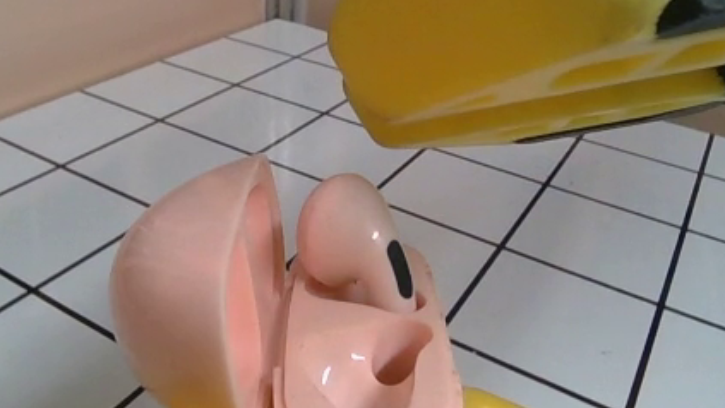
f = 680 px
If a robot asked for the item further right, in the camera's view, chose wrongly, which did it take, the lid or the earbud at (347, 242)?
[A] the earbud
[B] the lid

[B] the lid

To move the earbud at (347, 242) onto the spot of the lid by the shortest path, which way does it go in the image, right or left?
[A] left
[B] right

[A] left

